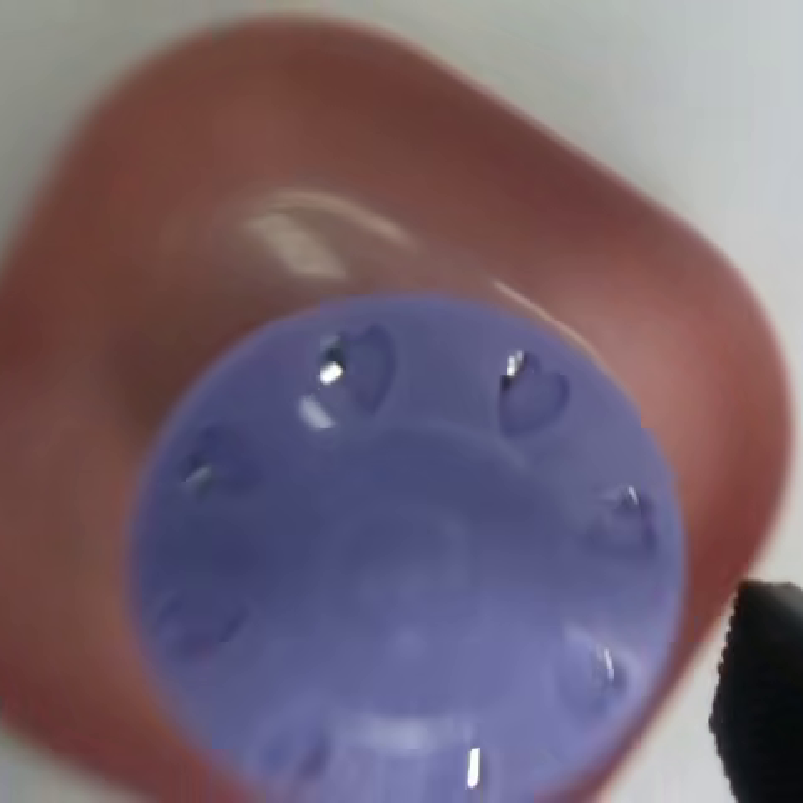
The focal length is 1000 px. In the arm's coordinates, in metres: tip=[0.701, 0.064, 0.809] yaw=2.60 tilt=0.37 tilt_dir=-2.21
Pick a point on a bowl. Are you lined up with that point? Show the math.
Bowl: at (121, 219)
Spot straight below the gripper: (334, 595)
Error right in the image ≈ -0.037 m
Error up in the image ≈ 0.064 m
Image right, in the arm's axes = (cos(yaw), sin(yaw)) = (cos(2.60), sin(2.60)) = (-0.857, 0.516)
Image up, in the arm's axes = (-sin(yaw), cos(yaw)) = (-0.516, -0.857)
Move = error right × image right + error up × image up = -0.037 × (-0.857, 0.516) + 0.064 × (-0.516, -0.857) = (-0.001, -0.074) m
Goal = tip + move = (0.701, 0.064) + (-0.001, -0.074) = (0.700, -0.010) m
Length of the move = √((-0.001)² + (-0.074)²) = 0.074 m
Lined up (within 0.02 m)? 0.074 ≥ 0.02, so no
